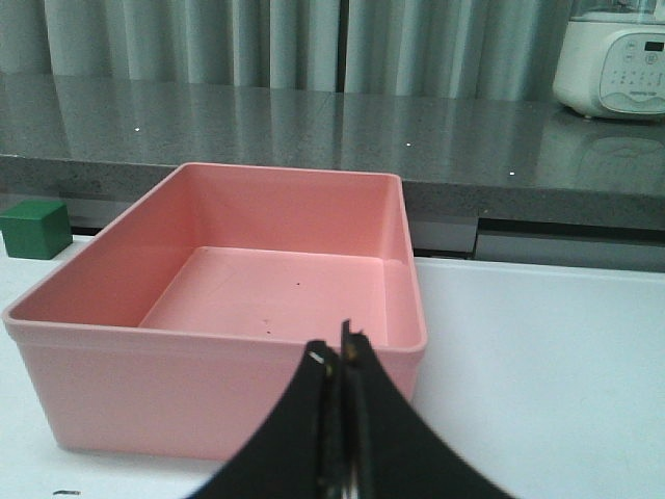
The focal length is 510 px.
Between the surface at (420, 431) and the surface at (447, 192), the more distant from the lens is the surface at (447, 192).
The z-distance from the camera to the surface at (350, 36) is 1.105 meters.
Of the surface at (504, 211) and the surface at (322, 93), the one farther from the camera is the surface at (322, 93).
